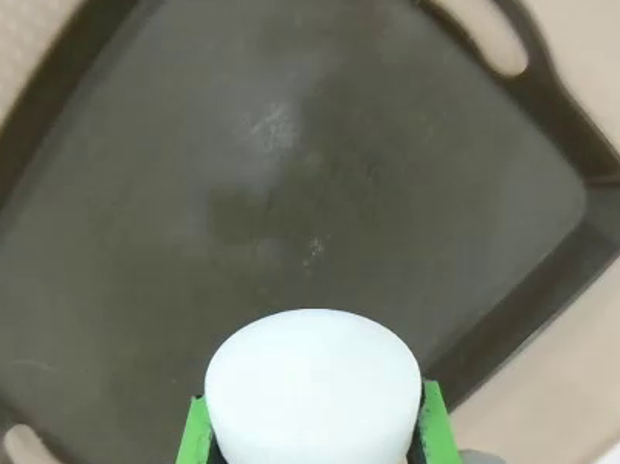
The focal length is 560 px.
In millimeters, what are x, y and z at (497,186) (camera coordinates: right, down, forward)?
(97, -25, 280)

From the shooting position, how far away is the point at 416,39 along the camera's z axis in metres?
0.26

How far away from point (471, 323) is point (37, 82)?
0.27 m

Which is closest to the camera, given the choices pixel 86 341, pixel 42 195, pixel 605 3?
pixel 605 3

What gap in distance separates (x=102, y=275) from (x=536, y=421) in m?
0.28

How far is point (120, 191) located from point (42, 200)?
0.05m

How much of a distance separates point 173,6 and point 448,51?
14.0cm

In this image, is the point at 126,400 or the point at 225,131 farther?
the point at 126,400

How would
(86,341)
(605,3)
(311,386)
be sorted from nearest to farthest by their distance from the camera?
(311,386) < (605,3) < (86,341)

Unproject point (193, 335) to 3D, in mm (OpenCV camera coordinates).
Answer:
(-67, 59, 312)

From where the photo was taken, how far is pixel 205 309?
30.8 cm

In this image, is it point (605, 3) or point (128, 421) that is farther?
point (128, 421)

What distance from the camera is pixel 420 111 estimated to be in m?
0.27

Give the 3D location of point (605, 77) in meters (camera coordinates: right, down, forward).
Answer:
(0.156, -0.086, 0.263)

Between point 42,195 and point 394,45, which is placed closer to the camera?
point 394,45

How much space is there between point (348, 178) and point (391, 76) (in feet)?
0.19

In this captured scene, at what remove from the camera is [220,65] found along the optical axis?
273 mm

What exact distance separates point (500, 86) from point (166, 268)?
0.20 m

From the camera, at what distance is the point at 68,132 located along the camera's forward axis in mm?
287

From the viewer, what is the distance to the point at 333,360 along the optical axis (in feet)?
0.41

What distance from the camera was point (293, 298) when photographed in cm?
30.2

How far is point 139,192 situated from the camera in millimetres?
293

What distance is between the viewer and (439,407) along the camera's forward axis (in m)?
0.13
